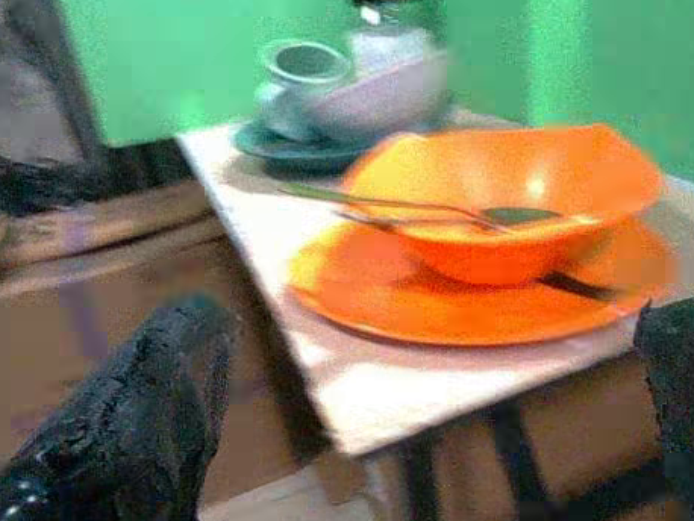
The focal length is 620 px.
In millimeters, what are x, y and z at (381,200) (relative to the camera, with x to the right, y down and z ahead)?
(21, -36, 375)

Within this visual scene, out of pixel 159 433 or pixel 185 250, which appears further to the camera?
pixel 185 250

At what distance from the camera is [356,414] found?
0.261 m

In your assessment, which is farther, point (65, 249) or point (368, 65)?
point (65, 249)

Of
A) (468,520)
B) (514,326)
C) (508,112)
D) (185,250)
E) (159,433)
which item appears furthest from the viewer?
(185,250)

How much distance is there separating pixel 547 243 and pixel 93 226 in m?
0.859

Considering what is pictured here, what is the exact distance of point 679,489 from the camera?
0.085 m

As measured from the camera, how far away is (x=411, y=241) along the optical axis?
0.305m

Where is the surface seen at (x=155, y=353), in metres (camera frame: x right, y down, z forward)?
(-0.024, 0.012, 0.079)

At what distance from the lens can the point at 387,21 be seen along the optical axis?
69.8 cm

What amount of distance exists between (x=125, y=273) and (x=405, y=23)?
0.490m

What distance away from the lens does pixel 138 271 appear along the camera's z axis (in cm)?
85.6

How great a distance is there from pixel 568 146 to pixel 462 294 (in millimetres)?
139

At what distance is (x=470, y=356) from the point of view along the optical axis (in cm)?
28.2

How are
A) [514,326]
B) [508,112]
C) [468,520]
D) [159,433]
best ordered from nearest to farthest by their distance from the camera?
[159,433], [514,326], [468,520], [508,112]

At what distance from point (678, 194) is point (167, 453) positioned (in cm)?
43.2

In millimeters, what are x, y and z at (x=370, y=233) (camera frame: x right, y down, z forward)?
(16, -17, 407)

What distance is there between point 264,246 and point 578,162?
0.218m

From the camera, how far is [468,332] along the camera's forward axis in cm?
28.5

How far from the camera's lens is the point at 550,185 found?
39.3cm

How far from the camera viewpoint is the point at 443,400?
0.259m

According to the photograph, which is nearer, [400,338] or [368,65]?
[400,338]

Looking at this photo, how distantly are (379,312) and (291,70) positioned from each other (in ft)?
1.285
